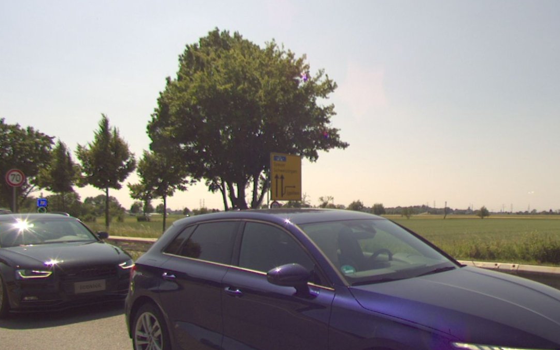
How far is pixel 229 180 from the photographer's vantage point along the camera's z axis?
30544 millimetres

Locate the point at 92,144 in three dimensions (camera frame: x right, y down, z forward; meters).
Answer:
(-16.72, -2.58, 49.13)

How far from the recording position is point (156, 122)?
104ft

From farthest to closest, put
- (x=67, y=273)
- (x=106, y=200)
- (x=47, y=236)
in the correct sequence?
(x=106, y=200)
(x=47, y=236)
(x=67, y=273)

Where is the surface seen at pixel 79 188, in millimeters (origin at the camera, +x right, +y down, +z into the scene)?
(-18285, 1238, 50346)

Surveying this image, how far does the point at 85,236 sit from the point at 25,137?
60843 millimetres

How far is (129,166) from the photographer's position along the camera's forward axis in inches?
1995

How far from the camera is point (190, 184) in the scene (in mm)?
38385

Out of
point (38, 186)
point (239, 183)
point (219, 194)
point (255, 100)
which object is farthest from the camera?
point (38, 186)

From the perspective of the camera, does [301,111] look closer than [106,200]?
Yes

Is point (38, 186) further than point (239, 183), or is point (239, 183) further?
point (38, 186)

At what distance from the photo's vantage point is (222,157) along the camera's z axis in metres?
29.6

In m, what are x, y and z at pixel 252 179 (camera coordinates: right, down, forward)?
(-1.56, 0.23, 30.26)

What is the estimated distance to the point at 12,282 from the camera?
7306 mm

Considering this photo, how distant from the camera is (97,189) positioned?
50924 millimetres

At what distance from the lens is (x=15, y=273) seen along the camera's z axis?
7242 mm

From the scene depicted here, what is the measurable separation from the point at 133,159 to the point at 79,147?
486 centimetres

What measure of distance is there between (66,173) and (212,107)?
34.3 metres

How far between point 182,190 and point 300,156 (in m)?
15.4

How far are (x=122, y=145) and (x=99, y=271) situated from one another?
43999mm

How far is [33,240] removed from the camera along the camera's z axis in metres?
10.4

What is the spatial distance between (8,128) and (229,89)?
47.8m

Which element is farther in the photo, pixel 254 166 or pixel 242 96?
pixel 254 166
